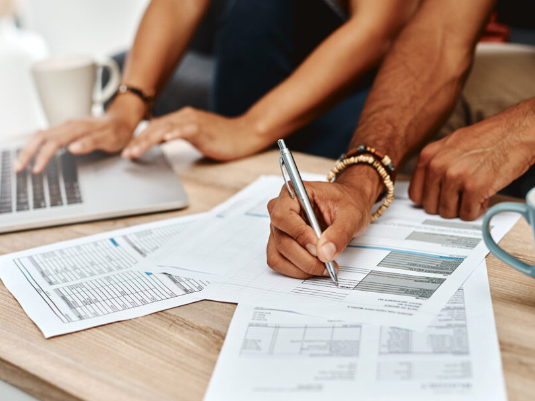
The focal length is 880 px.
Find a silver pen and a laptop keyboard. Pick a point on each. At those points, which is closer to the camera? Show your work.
Silver pen: at (301, 195), depth ~ 76.0 cm
Laptop keyboard: at (31, 184), depth ~ 99.0 cm
Depths: 76.0 < 99.0
Answer: silver pen
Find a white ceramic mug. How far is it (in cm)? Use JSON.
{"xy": [72, 86], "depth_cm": 118.4}
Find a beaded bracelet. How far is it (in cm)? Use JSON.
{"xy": [377, 169], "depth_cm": 88.4}
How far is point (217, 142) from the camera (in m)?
1.06
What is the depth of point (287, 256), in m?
0.77
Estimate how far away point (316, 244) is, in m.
0.75
